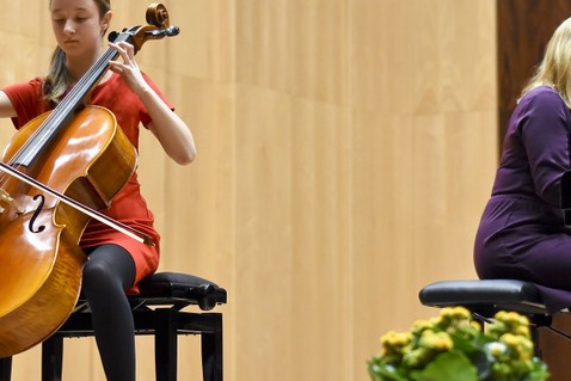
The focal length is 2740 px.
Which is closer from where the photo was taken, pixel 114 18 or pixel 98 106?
pixel 98 106

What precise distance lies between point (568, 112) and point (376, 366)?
268 cm

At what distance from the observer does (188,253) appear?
36.2 ft

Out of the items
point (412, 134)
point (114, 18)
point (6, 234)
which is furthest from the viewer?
point (412, 134)

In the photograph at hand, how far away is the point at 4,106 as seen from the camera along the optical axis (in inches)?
252

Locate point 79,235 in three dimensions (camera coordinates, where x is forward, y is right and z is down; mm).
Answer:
(5712, -429, 95)

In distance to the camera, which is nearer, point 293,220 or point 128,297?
point 128,297

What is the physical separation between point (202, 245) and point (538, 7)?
1.81m

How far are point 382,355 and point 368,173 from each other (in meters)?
7.87

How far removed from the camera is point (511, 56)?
11.8 metres

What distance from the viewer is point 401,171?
12293 mm

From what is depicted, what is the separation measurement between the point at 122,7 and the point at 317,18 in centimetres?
168

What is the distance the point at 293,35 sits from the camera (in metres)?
11.8

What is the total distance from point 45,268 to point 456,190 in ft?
22.1

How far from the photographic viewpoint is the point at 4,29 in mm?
9855

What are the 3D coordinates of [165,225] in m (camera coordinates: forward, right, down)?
(10.83, -0.47, 0.14)

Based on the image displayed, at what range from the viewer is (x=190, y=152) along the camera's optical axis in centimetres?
626

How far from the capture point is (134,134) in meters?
6.39

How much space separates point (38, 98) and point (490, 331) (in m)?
2.26

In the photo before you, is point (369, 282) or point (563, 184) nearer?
point (563, 184)

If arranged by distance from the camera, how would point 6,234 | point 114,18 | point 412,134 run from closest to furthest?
1. point 6,234
2. point 114,18
3. point 412,134

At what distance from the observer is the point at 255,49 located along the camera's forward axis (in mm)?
11528

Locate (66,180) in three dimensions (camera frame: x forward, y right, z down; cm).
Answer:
(566, -45, -2)
